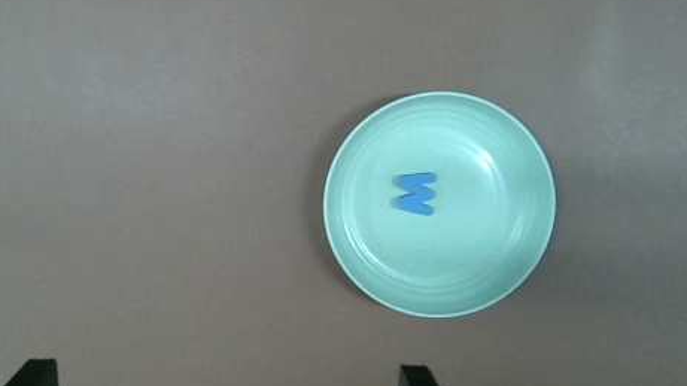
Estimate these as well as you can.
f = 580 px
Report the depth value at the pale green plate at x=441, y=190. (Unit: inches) approx. 20.6 inches
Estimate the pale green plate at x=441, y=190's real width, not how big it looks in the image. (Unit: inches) approx. 7.9 inches
